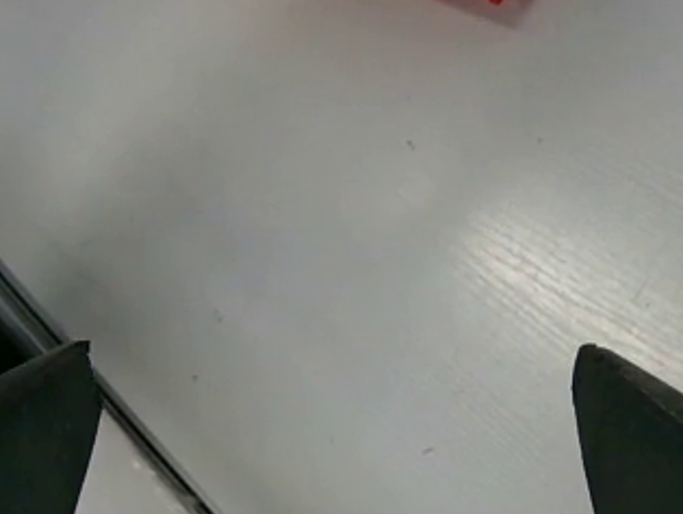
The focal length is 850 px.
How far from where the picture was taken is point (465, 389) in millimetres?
450

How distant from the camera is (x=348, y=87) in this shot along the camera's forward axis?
0.537 meters

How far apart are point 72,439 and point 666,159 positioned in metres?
0.370

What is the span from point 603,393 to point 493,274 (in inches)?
13.14

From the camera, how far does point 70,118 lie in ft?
2.128

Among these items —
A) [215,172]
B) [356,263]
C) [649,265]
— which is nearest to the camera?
[649,265]

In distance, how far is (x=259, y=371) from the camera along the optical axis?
0.512 metres

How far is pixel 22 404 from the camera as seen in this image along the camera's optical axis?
11.9 cm

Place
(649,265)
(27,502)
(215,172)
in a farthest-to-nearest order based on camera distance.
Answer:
(215,172), (649,265), (27,502)

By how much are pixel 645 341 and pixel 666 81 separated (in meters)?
0.139

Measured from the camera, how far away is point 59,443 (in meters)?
0.132

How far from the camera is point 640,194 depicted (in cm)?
43.4

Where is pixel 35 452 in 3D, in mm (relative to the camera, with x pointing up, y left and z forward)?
(-28, 44, 123)

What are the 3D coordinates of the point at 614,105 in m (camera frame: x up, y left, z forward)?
(0.082, -0.147, 0.453)

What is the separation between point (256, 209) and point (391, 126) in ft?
0.332

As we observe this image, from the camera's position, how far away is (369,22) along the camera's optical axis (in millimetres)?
542

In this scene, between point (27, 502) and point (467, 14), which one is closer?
point (27, 502)

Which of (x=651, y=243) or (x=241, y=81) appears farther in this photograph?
(x=241, y=81)

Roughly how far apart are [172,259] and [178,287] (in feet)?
0.069

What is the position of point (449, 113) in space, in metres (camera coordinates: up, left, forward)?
(0.084, -0.064, 0.498)

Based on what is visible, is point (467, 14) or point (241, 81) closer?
point (467, 14)

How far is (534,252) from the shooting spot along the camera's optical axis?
452 millimetres

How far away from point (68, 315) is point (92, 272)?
0.112 feet
